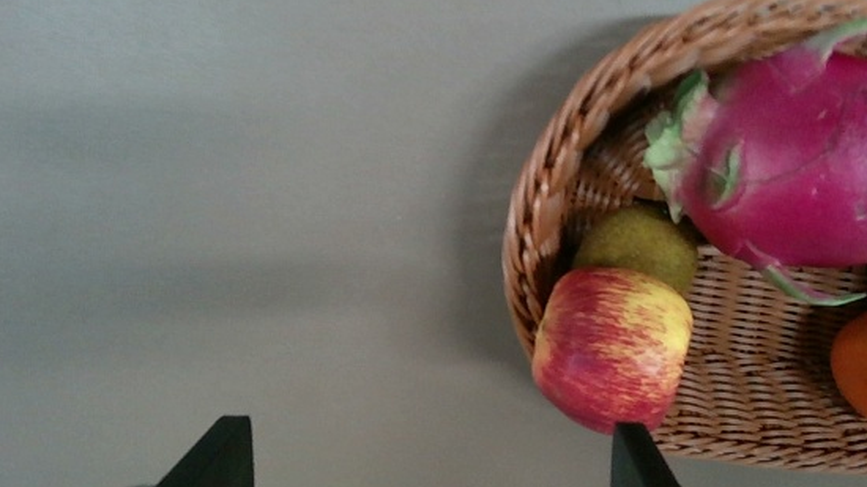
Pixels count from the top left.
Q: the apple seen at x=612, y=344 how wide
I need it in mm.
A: about 61mm
